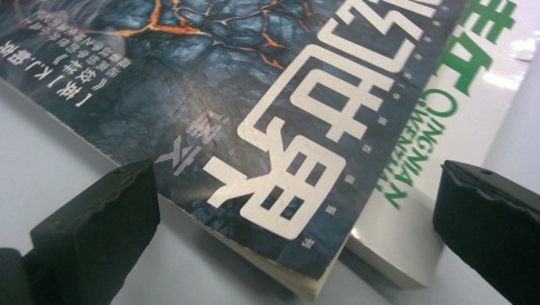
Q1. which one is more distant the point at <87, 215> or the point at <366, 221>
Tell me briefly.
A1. Looks like the point at <366, 221>.

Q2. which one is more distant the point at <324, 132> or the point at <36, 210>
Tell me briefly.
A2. Looks like the point at <36, 210>.

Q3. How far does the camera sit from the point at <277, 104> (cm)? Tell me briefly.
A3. Looks like 9.5cm.

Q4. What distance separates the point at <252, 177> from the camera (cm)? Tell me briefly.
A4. About 8.3cm.

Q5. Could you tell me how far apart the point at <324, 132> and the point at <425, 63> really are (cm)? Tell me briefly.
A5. About 5.0cm apart.

